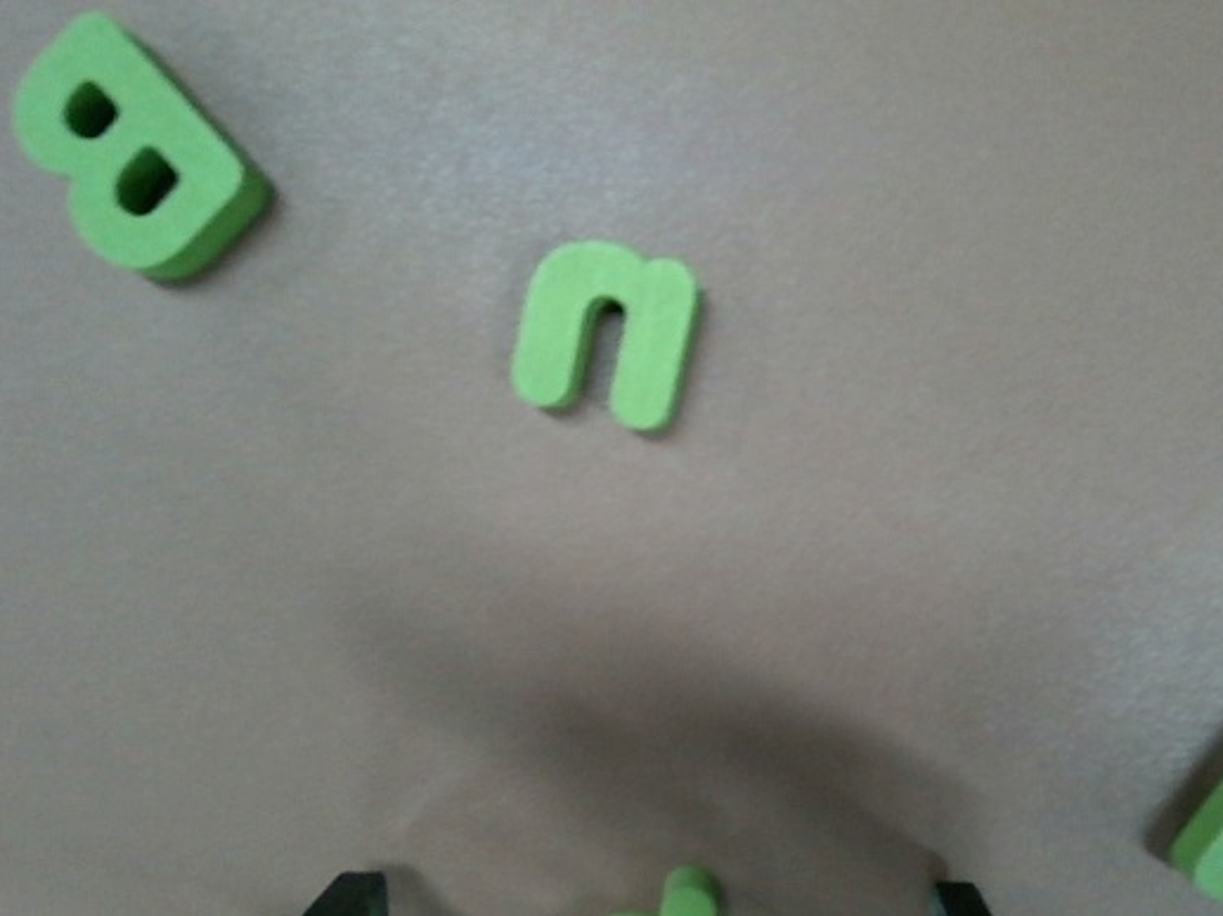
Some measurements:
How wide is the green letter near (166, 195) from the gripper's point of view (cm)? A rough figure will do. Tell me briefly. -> The physical width of the green letter near (166, 195) comes out to 2 centimeters.
